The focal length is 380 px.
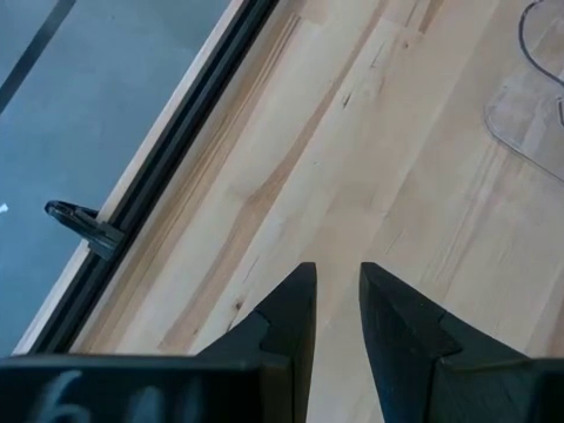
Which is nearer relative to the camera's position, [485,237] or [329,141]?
[485,237]

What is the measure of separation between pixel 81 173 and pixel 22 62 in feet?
1.834

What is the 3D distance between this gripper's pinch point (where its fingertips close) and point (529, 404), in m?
0.072

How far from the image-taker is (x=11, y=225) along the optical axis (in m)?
1.410

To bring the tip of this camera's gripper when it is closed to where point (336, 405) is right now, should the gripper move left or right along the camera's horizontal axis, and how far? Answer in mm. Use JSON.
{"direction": "right", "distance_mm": 25}

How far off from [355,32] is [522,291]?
0.262 meters

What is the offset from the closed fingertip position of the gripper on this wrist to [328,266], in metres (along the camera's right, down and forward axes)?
(0.021, 0.024, 0.199)

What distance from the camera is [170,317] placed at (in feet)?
1.067

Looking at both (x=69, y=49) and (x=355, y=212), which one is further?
(x=69, y=49)

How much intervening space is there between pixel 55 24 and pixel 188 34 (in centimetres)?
57.6

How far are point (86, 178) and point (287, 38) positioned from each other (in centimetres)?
124.1

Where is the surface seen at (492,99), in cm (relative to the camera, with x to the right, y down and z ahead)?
(17.7, -9.4, 30.7)

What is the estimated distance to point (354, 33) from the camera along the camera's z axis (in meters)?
0.345

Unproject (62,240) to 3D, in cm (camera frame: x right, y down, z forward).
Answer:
(-75.3, 10.0, 135.7)

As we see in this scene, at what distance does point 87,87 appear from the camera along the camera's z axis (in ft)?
4.801

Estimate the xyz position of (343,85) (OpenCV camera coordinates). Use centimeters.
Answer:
(5.6, -11.2, 33.7)

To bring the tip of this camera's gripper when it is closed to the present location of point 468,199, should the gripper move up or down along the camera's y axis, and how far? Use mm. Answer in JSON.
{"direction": "up", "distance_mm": 30}

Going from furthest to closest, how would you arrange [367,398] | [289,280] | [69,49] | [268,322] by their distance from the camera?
[69,49], [367,398], [289,280], [268,322]

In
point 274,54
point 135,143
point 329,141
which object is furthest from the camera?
point 135,143

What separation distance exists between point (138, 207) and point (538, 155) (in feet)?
1.099

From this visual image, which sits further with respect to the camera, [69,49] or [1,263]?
[69,49]

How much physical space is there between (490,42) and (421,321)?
0.337 metres

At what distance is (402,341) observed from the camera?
0.070 meters

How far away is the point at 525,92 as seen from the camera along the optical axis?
0.303 meters

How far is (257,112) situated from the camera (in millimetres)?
348

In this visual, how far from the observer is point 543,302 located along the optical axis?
0.883 ft

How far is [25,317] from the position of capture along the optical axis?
132.9cm
